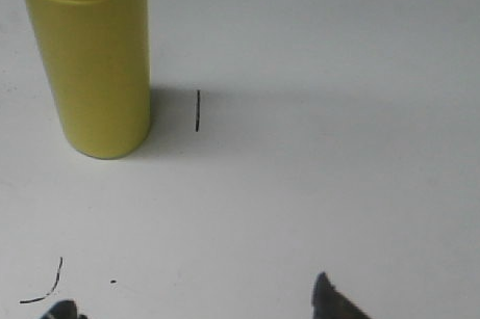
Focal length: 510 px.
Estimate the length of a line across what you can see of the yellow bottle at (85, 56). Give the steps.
Real size ≈ 5.7 cm
Edges: (43, 58), (147, 55)
Size in the image = √((147 − 43)² + (58 − 55)²) = 104 px
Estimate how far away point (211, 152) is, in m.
0.369
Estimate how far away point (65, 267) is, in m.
0.322
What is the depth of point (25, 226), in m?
0.334
